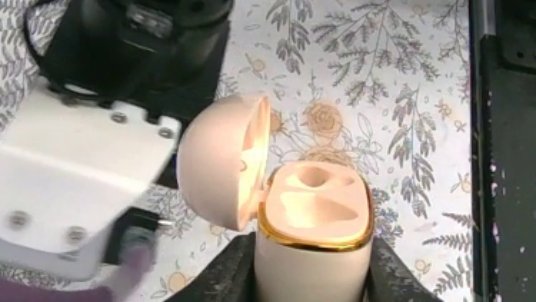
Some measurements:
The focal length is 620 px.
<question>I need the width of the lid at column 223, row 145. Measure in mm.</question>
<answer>16 mm</answer>
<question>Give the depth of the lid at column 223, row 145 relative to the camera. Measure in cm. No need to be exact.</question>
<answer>11 cm</answer>
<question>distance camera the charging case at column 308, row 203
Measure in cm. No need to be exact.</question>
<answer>11 cm</answer>
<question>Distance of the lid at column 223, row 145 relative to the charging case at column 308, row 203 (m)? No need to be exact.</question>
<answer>0.02 m</answer>
